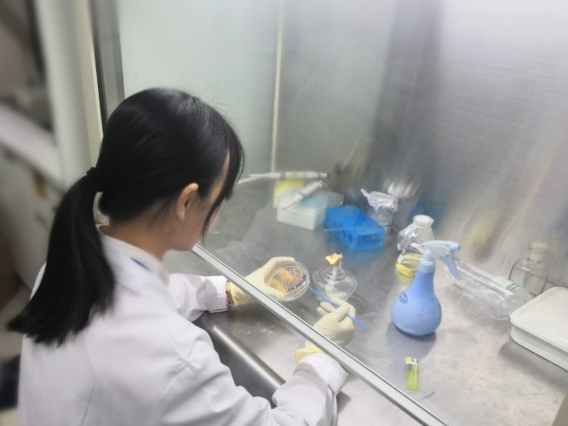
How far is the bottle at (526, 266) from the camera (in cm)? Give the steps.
Edges: (534, 241), (534, 296)
Physical span ≈ 13.3 cm
Span in pixels = 296 - 241 = 55 px
Focal length ≈ 530 px
Distance from the camera = focal length · physical span / span in pixels = 530 · 13.3 / 55 = 128.2 cm
